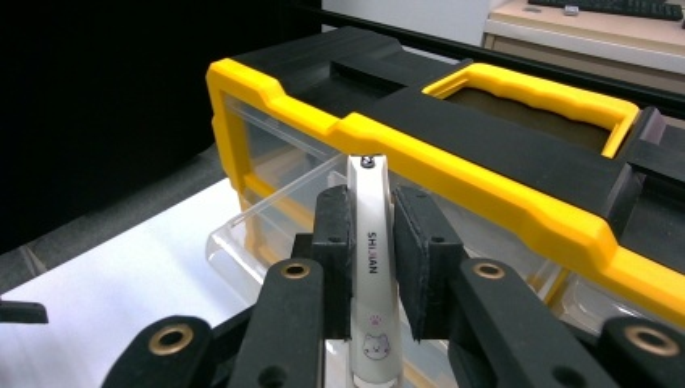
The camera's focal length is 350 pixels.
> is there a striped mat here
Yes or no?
No
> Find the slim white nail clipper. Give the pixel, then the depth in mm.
(370, 267), 85mm
